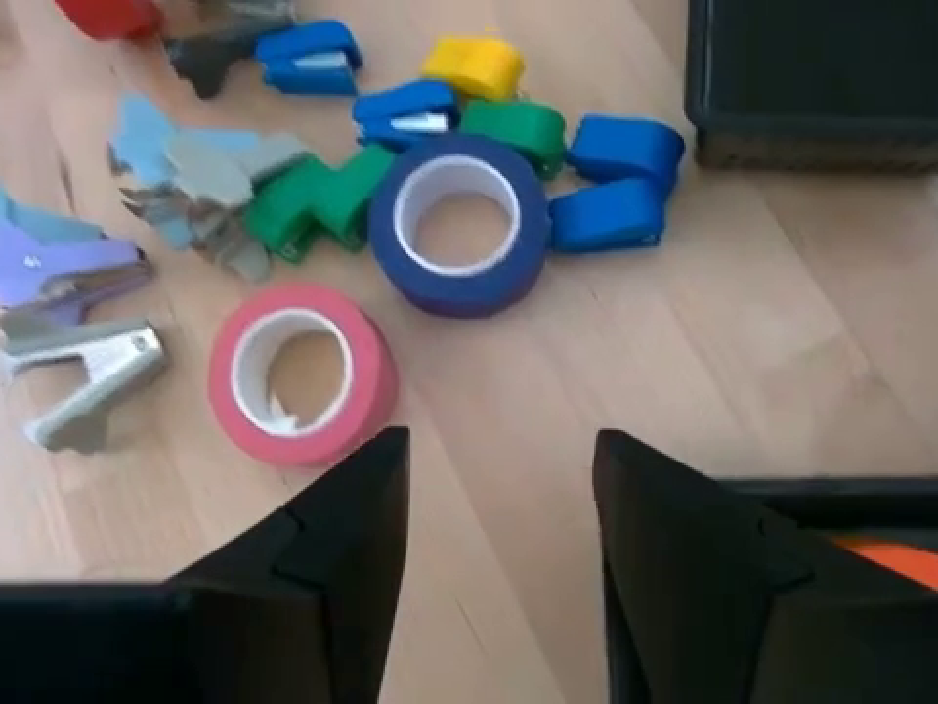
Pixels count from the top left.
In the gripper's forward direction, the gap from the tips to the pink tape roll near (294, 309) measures 11 centimetres.
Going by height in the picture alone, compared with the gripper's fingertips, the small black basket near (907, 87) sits higher.
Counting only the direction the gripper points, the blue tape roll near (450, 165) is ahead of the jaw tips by 13 centimetres.
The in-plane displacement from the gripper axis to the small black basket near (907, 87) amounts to 15 centimetres right and 7 centimetres up.
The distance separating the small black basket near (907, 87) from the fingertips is 22 centimetres.
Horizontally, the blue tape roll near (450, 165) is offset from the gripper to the left.
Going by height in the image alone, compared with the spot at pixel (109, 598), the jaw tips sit higher.
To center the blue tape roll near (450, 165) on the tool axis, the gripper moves 1 centimetre left and 4 centimetres up.
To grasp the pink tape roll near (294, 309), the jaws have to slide left.
